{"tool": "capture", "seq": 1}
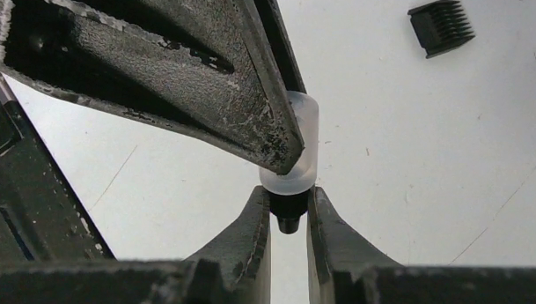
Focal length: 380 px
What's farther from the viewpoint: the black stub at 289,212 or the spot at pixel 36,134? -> spot at pixel 36,134
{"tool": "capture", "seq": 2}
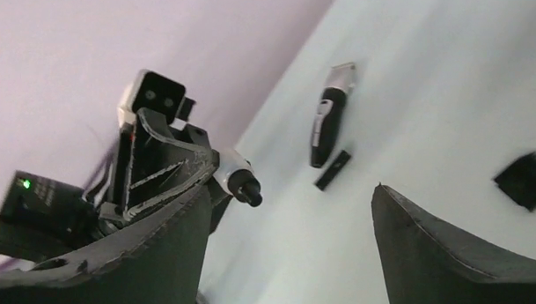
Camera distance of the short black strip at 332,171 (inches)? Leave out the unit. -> 21.0
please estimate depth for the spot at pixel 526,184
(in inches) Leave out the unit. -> 13.8
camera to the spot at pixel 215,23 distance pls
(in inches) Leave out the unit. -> 28.7
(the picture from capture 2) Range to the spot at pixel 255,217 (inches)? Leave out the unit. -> 24.4
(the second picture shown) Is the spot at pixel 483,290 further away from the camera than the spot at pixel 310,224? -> No.
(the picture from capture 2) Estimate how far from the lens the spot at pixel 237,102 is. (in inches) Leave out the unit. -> 31.9
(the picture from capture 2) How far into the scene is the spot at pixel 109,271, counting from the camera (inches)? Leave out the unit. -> 2.8
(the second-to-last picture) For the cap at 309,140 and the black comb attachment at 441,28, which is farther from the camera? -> black comb attachment
